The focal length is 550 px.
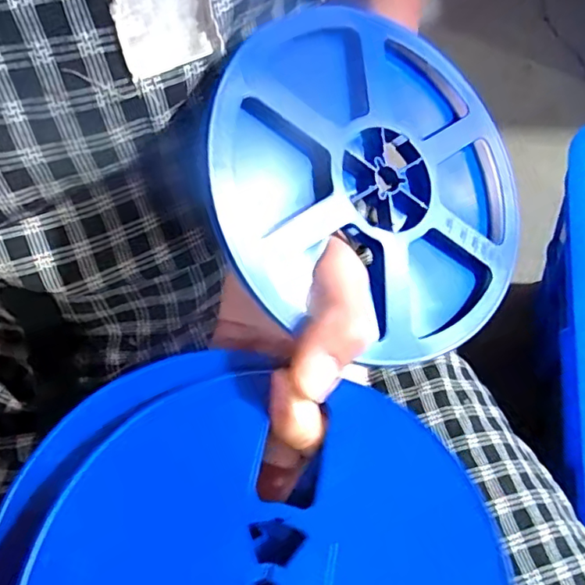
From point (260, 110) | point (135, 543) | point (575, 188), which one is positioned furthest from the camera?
point (575, 188)

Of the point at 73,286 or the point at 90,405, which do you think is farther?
the point at 73,286

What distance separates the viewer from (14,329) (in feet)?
1.17

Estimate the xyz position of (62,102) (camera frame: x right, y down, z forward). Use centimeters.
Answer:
(-9.3, -7.7, 22.5)

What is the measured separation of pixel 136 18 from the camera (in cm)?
20.7

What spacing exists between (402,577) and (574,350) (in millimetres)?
308

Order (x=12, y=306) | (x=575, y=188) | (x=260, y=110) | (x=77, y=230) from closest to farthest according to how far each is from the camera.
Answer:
(x=260, y=110), (x=77, y=230), (x=12, y=306), (x=575, y=188)

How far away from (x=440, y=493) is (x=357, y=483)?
32mm

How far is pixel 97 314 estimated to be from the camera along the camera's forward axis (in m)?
0.33

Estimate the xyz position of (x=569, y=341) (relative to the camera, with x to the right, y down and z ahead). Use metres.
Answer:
(0.233, 0.041, 0.447)

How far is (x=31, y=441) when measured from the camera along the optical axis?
35.0cm

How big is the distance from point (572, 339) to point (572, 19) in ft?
2.96

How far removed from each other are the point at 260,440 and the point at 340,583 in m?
0.06

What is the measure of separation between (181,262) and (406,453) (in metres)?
0.16

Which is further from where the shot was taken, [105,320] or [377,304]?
[105,320]

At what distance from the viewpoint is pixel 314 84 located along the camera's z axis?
0.821ft

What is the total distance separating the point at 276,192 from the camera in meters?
0.24

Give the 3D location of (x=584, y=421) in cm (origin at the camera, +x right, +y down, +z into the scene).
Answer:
(22.8, 10.0, 41.7)

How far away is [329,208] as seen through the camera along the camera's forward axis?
0.25 m

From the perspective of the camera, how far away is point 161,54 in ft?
0.72

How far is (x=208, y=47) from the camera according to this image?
0.736ft

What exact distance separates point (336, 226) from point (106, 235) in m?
0.13
